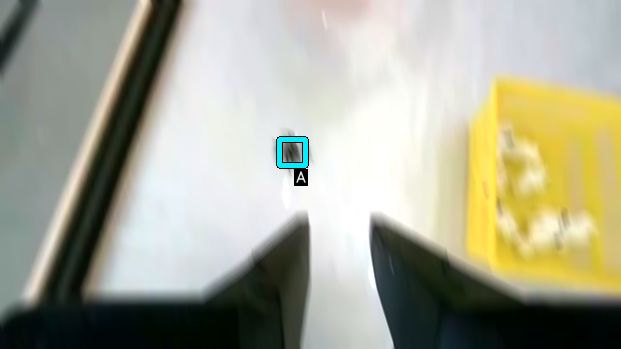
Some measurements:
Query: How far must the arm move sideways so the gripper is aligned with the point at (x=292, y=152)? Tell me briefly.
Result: Estimate: 1.2 in to the left.
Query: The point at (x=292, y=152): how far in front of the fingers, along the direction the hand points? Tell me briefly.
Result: It's 7.0 in.
